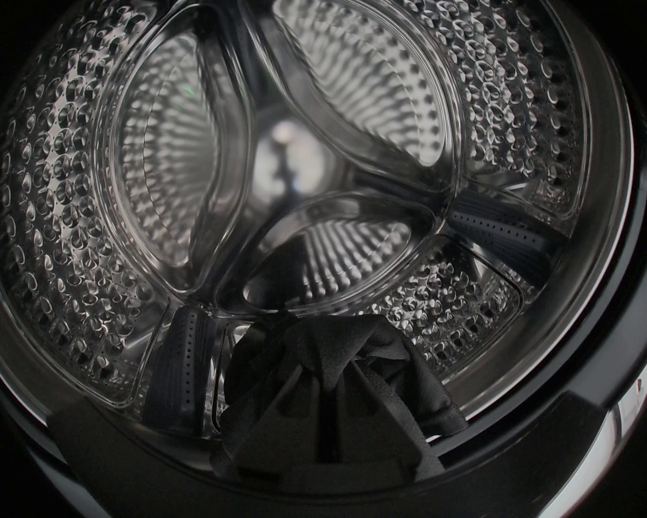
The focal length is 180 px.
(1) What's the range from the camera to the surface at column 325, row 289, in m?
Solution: Maybe 0.290 meters.
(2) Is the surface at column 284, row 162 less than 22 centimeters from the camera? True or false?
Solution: true
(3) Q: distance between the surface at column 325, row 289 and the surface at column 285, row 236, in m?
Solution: About 0.126 meters.
